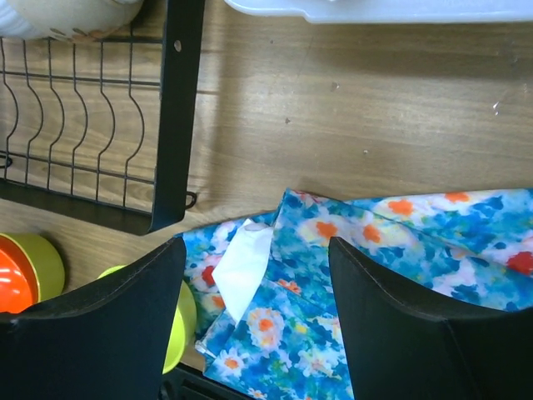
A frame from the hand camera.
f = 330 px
Where along the depth axis is the flowery blue cloth at (463, 245), counting from the camera in inches? Number only.
Answer:
9.9
how far forward along the tool axis is the orange bowl at (19, 292) relative to the finger tips
(Unit: inches) Number only.
Answer:
2.8
Need to know: does aligning with the flowery blue cloth at (463, 245) require a leftward move of the jaws? Return a boolean.
Answer:
False
